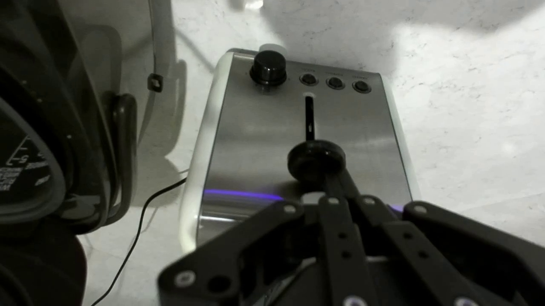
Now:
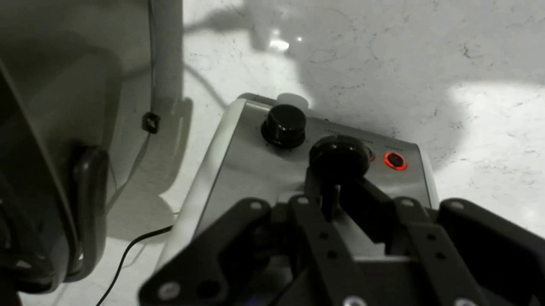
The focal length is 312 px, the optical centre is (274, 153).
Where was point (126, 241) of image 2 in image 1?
[139, 206]
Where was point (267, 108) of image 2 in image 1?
[252, 57]
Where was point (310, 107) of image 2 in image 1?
[288, 53]
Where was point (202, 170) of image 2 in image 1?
[208, 110]
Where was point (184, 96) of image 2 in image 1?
[177, 58]
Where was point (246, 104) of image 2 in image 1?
[234, 56]
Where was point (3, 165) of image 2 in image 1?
[75, 104]
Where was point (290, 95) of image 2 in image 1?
[270, 45]
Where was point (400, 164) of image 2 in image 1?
[365, 88]
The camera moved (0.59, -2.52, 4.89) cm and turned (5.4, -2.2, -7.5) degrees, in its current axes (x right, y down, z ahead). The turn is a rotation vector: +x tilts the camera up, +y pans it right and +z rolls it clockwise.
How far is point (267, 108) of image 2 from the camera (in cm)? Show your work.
In image 1: (252, 57)
Lens distortion: small
With the camera's turn undone = (252, 57) rotated by (-5.4, 2.2, 7.5) degrees = (275, 87)
Parallax in y = 87 - 108 = -21 px
Pixels from centre = 87 - 153 = -66 px
Depth = (focal length * move down - pixels from centre * move ahead) / parallax = (312 * (-2.52) - (-66) * 4.89) / (-21) = (-786.24 - (-322.74)) / (-21) = -463.5 / (-21) = 22.1 cm
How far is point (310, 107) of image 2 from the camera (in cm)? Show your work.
In image 1: (288, 53)
Lens distortion: small
With the camera's turn undone = (288, 53) rotated by (-5.4, 2.2, 7.5) degrees = (310, 88)
Parallax in y = 88 - 107 = -19 px
Pixels from centre = 88 - 153 = -65 px
Depth = (focal length * move down - pixels from centre * move ahead) / parallax = (312 * (-2.52) - (-65) * 4.89) / (-19) = (-786.24 - (-317.85)) / (-19) = -468.39 / (-19) = 24.7 cm
